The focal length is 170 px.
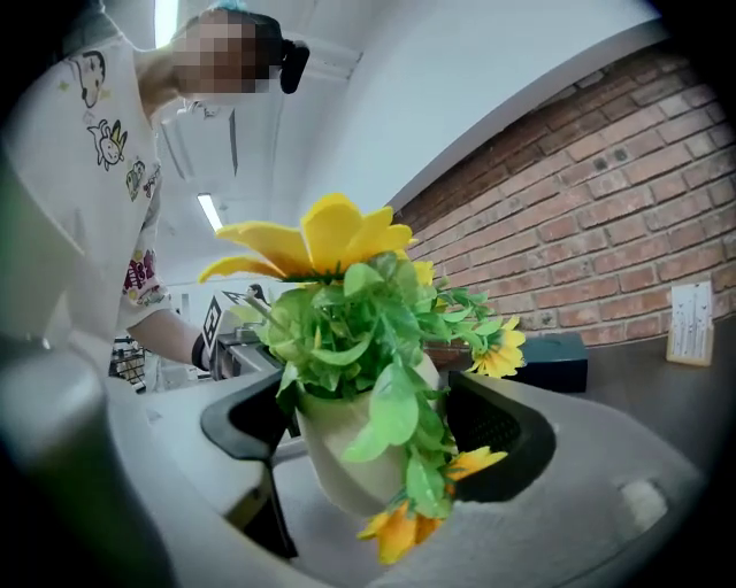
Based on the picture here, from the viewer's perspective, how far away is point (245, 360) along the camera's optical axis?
0.125 meters

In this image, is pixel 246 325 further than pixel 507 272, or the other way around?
pixel 507 272

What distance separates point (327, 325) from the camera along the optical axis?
8.3cm

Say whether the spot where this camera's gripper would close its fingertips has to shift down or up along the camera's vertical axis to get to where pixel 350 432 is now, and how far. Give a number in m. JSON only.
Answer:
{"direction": "down", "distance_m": 0.020}

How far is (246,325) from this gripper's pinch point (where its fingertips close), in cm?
15.7

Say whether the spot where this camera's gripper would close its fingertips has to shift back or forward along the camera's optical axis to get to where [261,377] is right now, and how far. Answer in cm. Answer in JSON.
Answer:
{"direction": "back", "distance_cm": 2.6}

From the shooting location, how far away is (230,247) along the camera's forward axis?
313.8cm

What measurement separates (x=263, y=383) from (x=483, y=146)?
2.547ft

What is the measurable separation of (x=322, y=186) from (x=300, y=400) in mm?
1731

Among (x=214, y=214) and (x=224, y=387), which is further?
(x=214, y=214)

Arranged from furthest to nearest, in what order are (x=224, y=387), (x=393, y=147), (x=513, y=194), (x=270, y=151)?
(x=270, y=151) → (x=393, y=147) → (x=513, y=194) → (x=224, y=387)

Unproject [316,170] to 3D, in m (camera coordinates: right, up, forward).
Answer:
(-0.546, 1.249, 1.570)

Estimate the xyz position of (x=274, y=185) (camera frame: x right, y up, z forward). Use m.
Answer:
(-1.467, 1.620, 2.264)

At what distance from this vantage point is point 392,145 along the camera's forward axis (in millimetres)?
623

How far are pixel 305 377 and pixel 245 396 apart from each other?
3.1 centimetres

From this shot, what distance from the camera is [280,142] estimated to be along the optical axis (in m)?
1.598

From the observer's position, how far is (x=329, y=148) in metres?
1.233

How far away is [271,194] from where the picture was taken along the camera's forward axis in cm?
244.3

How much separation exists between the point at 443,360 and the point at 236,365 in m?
0.739

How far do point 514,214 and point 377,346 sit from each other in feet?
1.951

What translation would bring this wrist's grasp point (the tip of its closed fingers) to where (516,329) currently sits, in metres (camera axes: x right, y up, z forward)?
(0.458, -0.067, 0.326)

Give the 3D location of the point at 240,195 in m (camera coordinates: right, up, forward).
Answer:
(-2.074, 1.527, 2.240)

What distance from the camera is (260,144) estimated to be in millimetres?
1528

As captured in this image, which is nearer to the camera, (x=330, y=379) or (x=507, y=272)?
(x=330, y=379)

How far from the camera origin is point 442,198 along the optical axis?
0.616 m

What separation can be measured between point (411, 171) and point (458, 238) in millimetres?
305

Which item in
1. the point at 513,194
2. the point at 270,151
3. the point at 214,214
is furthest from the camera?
the point at 214,214
